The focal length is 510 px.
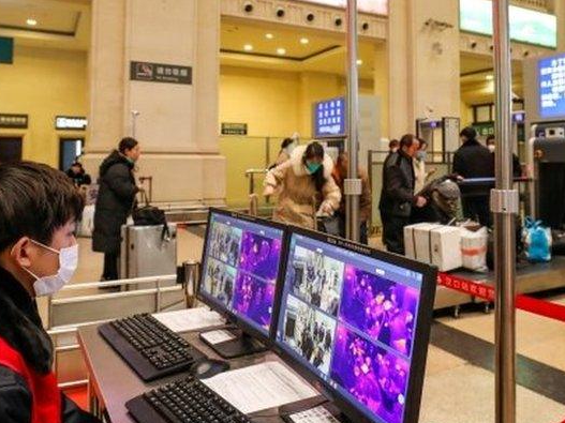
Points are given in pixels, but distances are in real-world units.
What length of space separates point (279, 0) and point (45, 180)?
9298mm

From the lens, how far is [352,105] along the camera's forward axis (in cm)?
233

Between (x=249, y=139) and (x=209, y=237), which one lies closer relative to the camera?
(x=209, y=237)

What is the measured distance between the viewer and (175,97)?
27.6 feet

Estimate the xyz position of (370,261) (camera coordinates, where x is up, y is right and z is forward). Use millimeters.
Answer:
(-113, 199, 1152)

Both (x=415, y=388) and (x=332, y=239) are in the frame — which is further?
(x=332, y=239)

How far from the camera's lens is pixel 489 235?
480 cm

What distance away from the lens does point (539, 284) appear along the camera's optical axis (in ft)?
15.1

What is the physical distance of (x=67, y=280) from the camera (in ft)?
3.98

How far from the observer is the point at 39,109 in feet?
48.5

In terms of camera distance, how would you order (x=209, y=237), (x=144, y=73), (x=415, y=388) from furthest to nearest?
(x=144, y=73), (x=209, y=237), (x=415, y=388)

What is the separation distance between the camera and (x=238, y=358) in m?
1.63

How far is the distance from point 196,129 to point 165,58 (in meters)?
1.28

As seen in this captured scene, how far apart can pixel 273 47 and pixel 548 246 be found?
968cm

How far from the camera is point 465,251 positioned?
4.49 meters

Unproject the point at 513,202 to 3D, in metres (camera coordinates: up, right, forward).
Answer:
(0.03, 0.65, 1.44)

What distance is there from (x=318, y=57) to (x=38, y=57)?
806 centimetres

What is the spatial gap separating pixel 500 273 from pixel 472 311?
320 centimetres

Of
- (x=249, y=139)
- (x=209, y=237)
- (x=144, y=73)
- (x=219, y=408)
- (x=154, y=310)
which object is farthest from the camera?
(x=249, y=139)

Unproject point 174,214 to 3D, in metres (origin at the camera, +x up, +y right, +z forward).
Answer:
(-0.04, -1.75, 8.20)

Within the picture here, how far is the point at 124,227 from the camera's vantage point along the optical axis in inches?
183

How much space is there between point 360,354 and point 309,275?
11.6 inches

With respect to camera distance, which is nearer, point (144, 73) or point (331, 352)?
point (331, 352)
